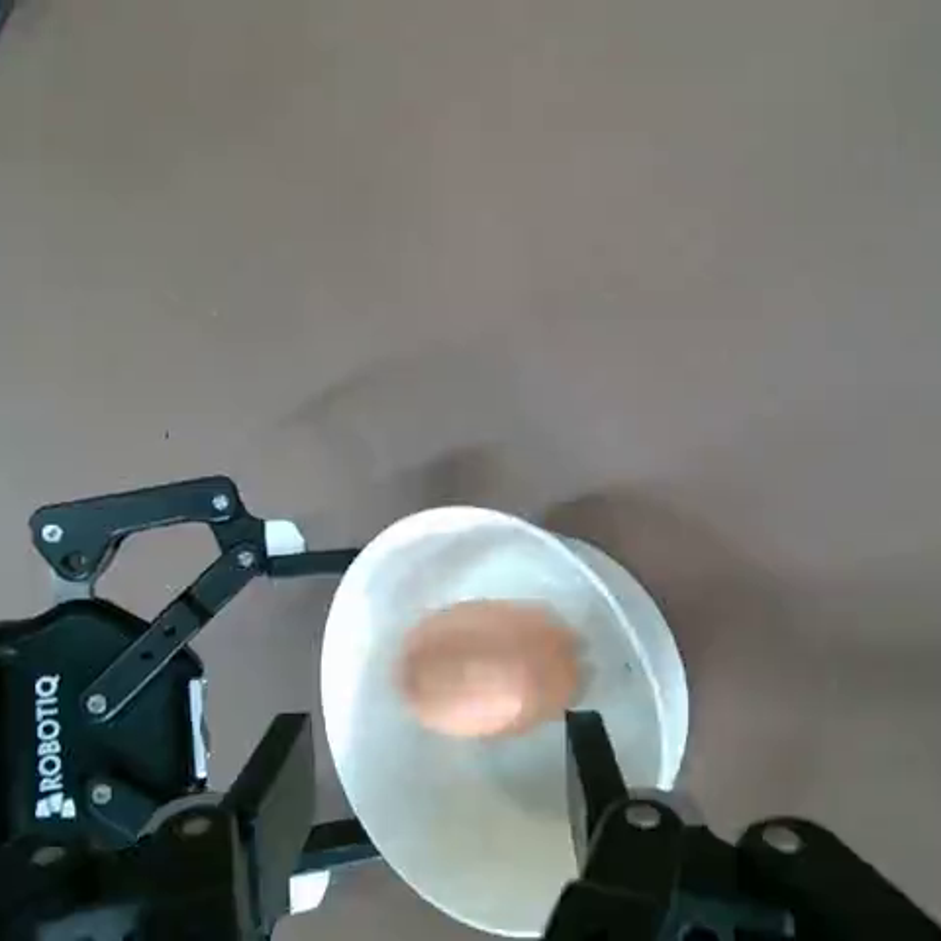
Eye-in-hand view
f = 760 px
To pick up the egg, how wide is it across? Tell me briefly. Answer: About 54 mm across.
